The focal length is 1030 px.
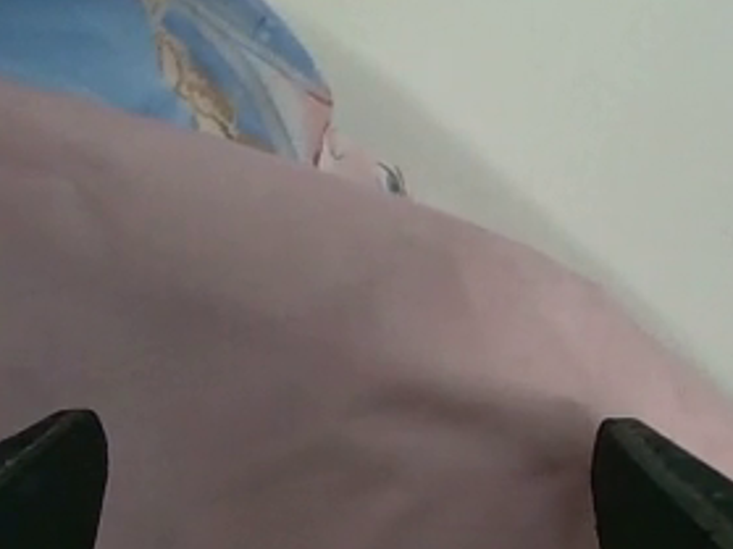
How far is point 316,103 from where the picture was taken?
22.8 cm

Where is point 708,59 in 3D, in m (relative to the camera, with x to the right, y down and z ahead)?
(0.114, -0.072, 0.343)

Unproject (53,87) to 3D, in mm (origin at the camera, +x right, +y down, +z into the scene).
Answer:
(-55, -33, 183)

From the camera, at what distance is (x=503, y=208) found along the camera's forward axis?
0.936 feet

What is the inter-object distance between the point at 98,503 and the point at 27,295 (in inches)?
1.91

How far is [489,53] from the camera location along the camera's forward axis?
26.9 cm

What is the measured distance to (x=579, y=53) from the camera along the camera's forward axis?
29.5 cm

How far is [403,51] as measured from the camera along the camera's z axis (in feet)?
0.815

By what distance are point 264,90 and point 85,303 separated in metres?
0.062

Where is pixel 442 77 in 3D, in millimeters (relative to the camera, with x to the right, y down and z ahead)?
(19, -49, 259)

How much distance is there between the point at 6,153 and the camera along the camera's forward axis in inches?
7.01

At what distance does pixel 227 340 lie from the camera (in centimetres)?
19.0

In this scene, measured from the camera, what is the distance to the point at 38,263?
18.1 centimetres

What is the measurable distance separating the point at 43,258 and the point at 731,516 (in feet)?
0.416

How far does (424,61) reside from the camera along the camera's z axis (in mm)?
254
